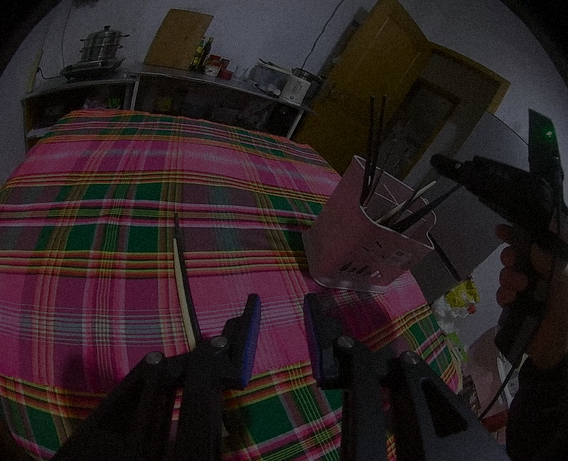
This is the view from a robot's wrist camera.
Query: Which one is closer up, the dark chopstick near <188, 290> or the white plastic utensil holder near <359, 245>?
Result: The dark chopstick.
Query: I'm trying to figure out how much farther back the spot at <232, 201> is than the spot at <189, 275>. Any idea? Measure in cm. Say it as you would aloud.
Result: Nine centimetres.
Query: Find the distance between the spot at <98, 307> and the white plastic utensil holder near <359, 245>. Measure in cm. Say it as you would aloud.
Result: Twenty-six centimetres.
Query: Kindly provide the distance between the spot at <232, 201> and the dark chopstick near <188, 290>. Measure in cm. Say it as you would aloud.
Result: Fifteen centimetres.
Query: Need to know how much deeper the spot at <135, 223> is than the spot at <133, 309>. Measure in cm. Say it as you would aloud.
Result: Five centimetres.
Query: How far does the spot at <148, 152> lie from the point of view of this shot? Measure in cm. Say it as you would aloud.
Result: Twenty-nine centimetres.
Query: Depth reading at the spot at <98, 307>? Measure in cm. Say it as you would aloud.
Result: Thirteen centimetres.
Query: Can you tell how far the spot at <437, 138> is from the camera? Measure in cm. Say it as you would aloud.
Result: Two hundred two centimetres.
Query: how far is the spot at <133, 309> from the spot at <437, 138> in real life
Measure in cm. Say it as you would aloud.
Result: Three hundred sixteen centimetres.
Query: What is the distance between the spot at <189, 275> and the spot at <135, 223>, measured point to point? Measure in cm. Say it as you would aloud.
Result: Nine centimetres.
